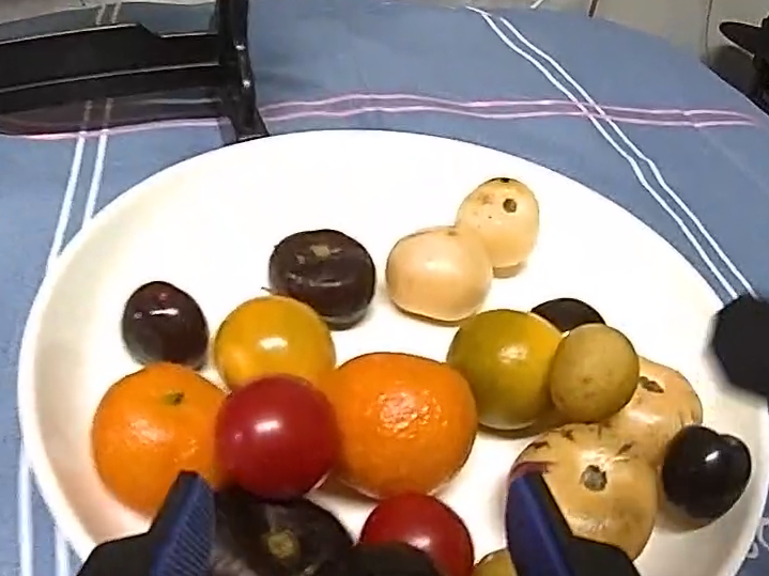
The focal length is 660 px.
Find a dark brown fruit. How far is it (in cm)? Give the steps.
Location: (323, 270)
Edge pixels: (279, 242), (371, 301)
Size in pixels = sqrt((371 - 279)^2 + (301 - 242)^2) = 109 px
Actual size ≈ 4.1 cm
Distance from the camera = focal length * actual size / size in pixels = 660 * 4.1 / 109 = 24.8 cm
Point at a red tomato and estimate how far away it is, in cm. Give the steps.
Location: (276, 430)
Edge pixels: (277, 375), (277, 499)
Size in pixels = 499 - 375 = 124 px
Actual size ≈ 3.0 cm
Distance from the camera = focal length * actual size / size in pixels = 660 * 3.0 / 124 = 16.0 cm
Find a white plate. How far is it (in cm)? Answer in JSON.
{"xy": [204, 222], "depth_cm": 26.3}
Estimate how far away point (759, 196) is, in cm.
34.6
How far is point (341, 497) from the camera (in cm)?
19.2
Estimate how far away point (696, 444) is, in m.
0.172
